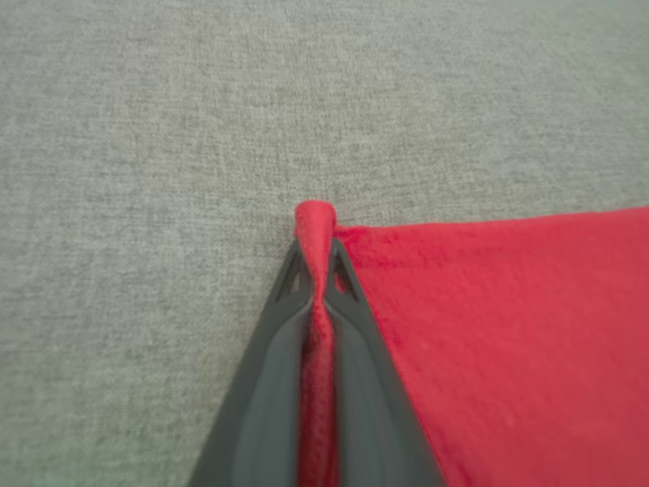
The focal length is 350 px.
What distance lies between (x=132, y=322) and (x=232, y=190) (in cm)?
4.0

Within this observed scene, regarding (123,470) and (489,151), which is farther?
(489,151)

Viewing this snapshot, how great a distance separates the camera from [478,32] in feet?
0.449

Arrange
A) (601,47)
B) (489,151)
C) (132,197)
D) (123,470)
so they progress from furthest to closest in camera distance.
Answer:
(601,47)
(489,151)
(132,197)
(123,470)

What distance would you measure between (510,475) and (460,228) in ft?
0.191

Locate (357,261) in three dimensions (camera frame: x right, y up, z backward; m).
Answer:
(0.009, -0.005, -0.093)

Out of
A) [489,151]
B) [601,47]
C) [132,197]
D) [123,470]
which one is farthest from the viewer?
[601,47]

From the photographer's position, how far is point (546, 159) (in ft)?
0.370

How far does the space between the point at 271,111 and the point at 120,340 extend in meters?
0.073

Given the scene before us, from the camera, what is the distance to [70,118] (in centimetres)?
9.3

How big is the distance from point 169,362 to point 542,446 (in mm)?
84

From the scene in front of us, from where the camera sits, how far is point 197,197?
0.089 m

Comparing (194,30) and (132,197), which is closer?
(132,197)

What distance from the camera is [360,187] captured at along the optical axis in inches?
3.85

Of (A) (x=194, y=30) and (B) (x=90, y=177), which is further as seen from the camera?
(A) (x=194, y=30)

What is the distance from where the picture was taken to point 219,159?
0.310ft

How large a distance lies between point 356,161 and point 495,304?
5.3 centimetres

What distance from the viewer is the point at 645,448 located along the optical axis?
0.082m

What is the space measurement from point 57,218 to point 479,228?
110 mm

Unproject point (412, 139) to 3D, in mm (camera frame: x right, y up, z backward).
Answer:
(27, 32, -107)

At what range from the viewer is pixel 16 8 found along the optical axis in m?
0.109

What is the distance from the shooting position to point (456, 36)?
5.24 inches

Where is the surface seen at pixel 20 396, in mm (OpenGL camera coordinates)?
(-62, -31, -67)
